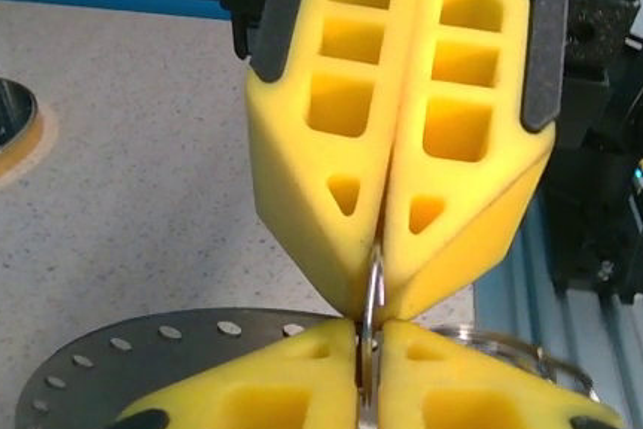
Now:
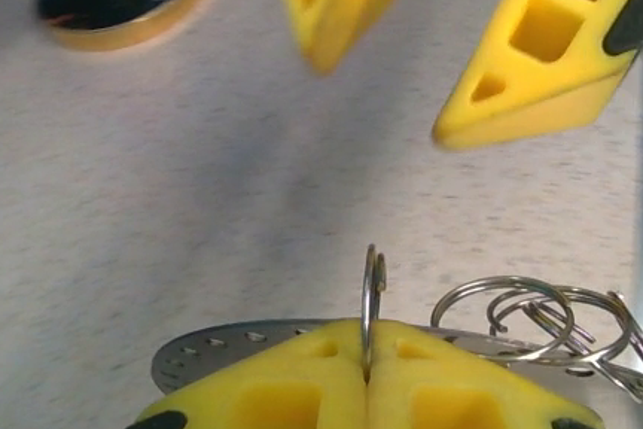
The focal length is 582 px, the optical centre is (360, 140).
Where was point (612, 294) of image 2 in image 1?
out of view
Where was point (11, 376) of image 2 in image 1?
out of view
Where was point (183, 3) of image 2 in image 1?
[15, 152]
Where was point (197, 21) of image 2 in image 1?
[30, 171]
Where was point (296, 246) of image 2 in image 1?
hidden
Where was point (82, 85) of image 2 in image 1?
out of view
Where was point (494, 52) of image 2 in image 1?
moved
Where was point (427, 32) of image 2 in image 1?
hidden
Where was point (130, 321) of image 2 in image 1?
out of view
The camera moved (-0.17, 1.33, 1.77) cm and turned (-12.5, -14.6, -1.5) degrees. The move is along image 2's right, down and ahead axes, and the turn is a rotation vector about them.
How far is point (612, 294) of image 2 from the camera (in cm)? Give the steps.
Same point in image 1: out of view, so can't triangulate
Estimated depth: about 30.4 cm
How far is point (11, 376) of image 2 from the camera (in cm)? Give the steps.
Same point in image 1: out of view, so can't triangulate
Estimated depth: about 31.5 cm
